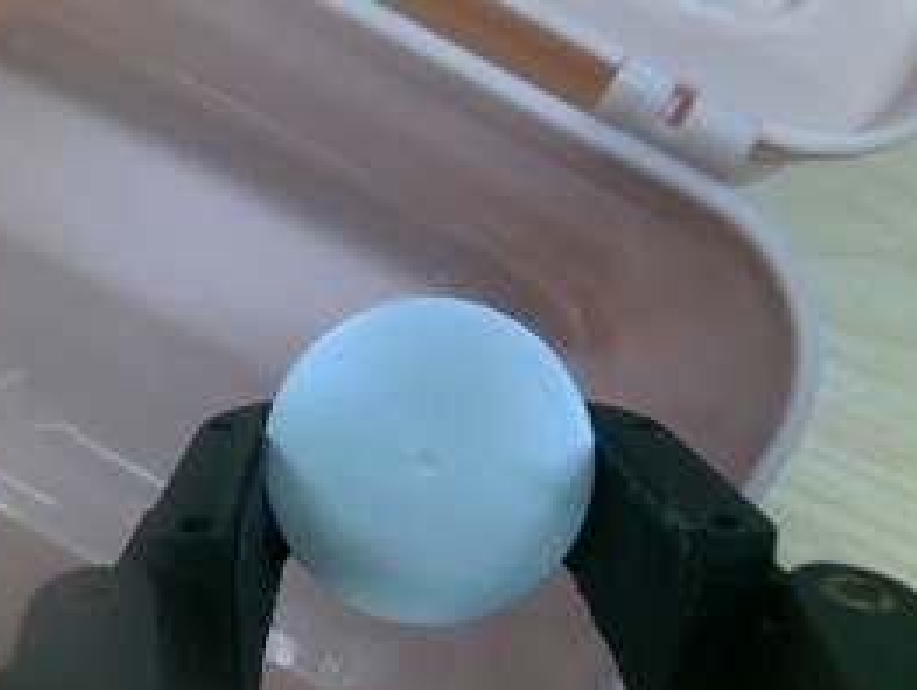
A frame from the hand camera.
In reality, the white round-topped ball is 1.4 in wide.
